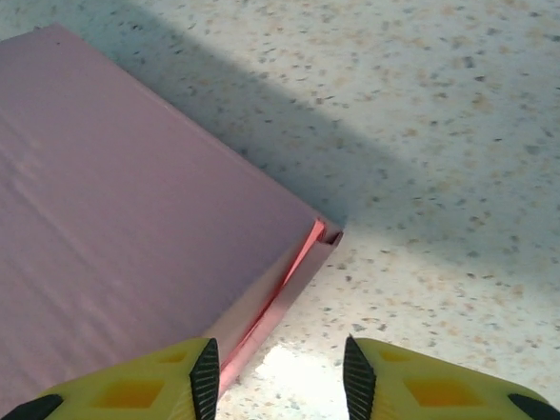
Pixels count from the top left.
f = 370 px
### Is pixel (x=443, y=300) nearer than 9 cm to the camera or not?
No

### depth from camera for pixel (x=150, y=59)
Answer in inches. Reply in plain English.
The camera is separated from pixel (x=150, y=59) by 7.5 in.

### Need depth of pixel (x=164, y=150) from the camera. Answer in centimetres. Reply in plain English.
Pixel (x=164, y=150) appears at a camera distance of 13.7 cm.

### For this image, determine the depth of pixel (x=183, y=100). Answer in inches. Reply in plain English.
Pixel (x=183, y=100) has a depth from the camera of 7.3 in.

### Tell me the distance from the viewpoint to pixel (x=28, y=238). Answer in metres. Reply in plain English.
Pixel (x=28, y=238) is at a depth of 0.120 m.

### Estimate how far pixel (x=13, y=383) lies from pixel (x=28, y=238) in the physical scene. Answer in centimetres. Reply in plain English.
Pixel (x=28, y=238) and pixel (x=13, y=383) are 4.4 cm apart.

